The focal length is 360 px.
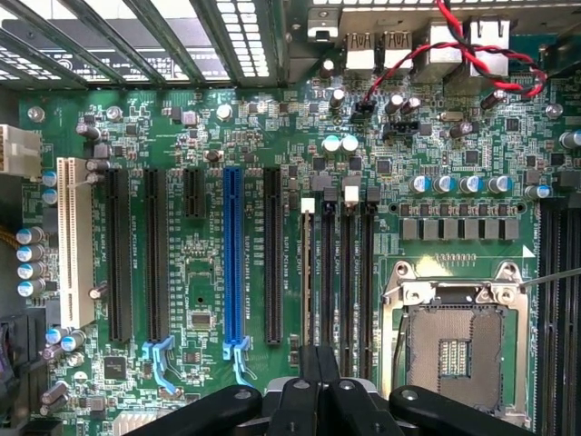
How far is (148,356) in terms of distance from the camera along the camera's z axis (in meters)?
0.18

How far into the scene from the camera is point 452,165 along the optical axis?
0.615 feet

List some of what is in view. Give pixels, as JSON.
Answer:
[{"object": "ram", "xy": [306, 282]}]

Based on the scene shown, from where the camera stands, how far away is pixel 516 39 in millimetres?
172

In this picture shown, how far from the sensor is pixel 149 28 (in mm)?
128

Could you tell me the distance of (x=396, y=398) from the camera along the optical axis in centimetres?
9.9

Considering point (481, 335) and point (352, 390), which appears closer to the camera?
point (352, 390)

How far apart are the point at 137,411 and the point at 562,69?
283 mm

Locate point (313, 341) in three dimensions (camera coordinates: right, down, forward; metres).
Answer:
(0.013, 0.064, 0.190)

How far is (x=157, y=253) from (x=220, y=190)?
1.83 inches

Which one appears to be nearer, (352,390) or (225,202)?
(352,390)

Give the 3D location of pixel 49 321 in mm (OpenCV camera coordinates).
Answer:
(-130, 54, 192)

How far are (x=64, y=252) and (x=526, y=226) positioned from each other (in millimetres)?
240

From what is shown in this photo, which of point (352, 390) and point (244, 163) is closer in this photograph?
point (352, 390)

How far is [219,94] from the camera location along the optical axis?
18.9 centimetres

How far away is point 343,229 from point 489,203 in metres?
0.08

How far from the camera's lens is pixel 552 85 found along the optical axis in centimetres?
18.5

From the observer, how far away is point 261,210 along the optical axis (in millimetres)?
191
